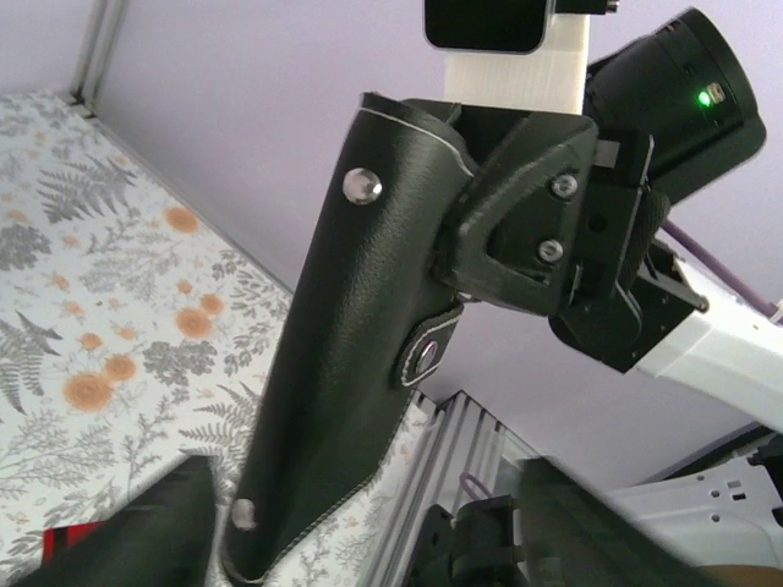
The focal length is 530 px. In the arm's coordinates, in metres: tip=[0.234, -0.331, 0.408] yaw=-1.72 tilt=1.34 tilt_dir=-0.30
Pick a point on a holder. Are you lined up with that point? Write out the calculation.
Holder: pixel (354, 318)
Spot straight below the gripper: below the image
Offset right in the image ~ -0.006 m
Offset up in the image ~ 0.035 m
Image right, in the arm's axes = (cos(yaw), sin(yaw)) = (cos(-1.72), sin(-1.72)) = (-0.149, -0.989)
Image up, in the arm's axes = (-sin(yaw), cos(yaw)) = (0.989, -0.149)
Move = offset right * image right + offset up * image up = -0.006 * (-0.149, -0.989) + 0.035 * (0.989, -0.149) = (0.036, 0.001) m
New position = tip + move = (0.234, -0.331) + (0.036, 0.001) = (0.270, -0.330) m
Distance to move = sqrt(0.036**2 + 0.001**2) = 0.036 m
Lined up (within 0.02 m)? 0.036 >= 0.02, so no
